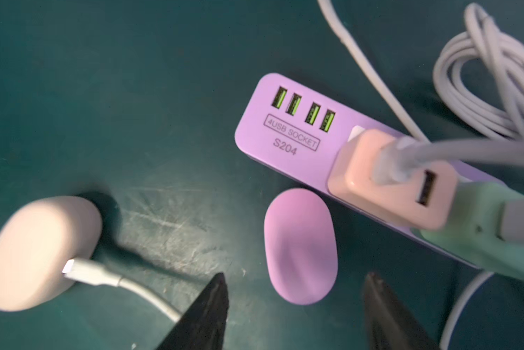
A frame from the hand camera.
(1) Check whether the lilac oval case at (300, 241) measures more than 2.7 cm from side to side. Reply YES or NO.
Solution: YES
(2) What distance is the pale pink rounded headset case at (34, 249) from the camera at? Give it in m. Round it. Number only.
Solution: 0.13
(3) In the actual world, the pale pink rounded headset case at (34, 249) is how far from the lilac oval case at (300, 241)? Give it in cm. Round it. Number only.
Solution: 15
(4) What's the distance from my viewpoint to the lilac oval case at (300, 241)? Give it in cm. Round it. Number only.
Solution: 13
